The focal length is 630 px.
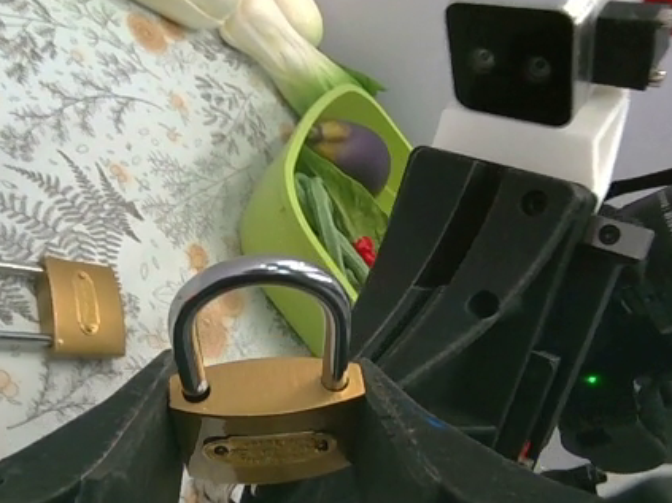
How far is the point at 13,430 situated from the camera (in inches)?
11.24

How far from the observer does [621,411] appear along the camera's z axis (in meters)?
0.275

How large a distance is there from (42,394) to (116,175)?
17.1 cm

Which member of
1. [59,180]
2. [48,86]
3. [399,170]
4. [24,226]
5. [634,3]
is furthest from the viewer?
[399,170]

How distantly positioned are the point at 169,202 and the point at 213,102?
146mm

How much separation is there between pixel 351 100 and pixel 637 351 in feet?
1.317

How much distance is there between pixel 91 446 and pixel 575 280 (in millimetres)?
156

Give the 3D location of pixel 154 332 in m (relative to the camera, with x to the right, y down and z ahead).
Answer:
(-0.116, 0.052, 0.387)

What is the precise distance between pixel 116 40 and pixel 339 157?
20.4cm

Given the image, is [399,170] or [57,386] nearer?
[57,386]

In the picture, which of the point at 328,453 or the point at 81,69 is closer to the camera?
the point at 328,453

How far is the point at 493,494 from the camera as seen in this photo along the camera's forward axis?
0.071 metres

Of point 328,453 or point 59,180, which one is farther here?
point 59,180

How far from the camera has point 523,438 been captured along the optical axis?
0.188 metres

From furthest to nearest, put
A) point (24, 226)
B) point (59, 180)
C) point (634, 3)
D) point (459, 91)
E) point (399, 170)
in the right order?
point (399, 170) > point (59, 180) > point (24, 226) > point (459, 91) > point (634, 3)

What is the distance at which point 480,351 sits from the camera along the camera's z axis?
0.185 m

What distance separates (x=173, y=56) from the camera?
540 millimetres

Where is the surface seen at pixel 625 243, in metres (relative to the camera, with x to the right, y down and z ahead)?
(0.082, -0.002, 0.186)

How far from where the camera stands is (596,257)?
19.3 cm

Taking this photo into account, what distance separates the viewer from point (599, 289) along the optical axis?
7.62 inches

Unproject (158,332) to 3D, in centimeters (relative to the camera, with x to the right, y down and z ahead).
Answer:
(-11.4, 5.2, 38.8)

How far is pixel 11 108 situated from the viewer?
37.3 centimetres

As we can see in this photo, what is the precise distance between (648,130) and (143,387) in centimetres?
67.2
